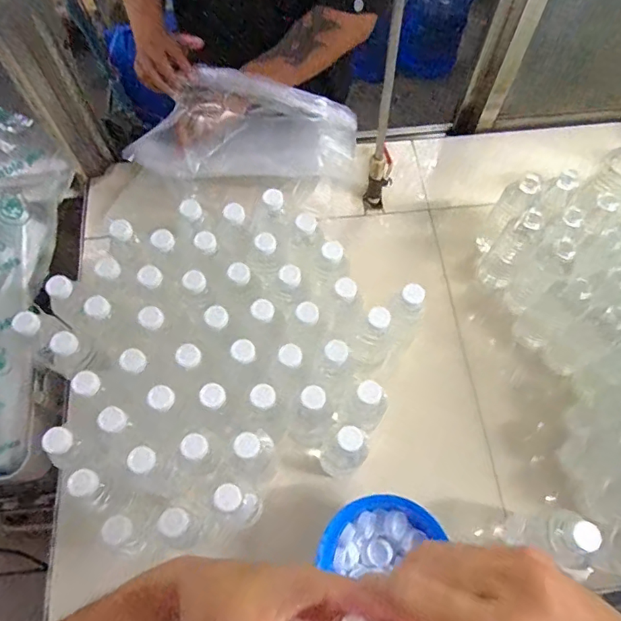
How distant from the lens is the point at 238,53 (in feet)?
2.79

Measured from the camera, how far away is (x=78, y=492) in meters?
0.51

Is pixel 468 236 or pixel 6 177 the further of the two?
pixel 468 236

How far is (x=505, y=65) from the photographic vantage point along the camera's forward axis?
815mm

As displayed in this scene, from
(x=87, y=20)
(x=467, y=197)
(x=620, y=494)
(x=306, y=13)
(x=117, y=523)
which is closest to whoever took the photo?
(x=117, y=523)

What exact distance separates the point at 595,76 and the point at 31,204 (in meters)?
0.97

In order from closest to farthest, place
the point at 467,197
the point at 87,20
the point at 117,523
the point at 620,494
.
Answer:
the point at 117,523, the point at 620,494, the point at 467,197, the point at 87,20

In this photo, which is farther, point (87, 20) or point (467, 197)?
point (87, 20)

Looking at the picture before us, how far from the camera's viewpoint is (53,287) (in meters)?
0.60

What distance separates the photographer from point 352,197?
0.88m

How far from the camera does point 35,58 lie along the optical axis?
719 millimetres

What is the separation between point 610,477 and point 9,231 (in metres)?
0.84

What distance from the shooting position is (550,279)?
67.2 cm

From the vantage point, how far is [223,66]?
85.7 cm

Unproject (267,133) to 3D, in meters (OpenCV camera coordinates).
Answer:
(-0.074, -0.302, 0.839)

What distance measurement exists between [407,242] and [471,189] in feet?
0.89

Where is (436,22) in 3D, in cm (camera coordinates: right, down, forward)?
(59.0, -134.5, 229.5)

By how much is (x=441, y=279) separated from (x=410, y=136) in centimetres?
30.5

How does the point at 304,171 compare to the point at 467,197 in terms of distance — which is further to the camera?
the point at 467,197

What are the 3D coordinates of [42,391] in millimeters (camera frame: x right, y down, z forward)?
(-408, 124, 747)

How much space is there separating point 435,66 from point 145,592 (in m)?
2.67

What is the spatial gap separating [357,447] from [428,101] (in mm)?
2441

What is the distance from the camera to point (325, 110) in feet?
2.77
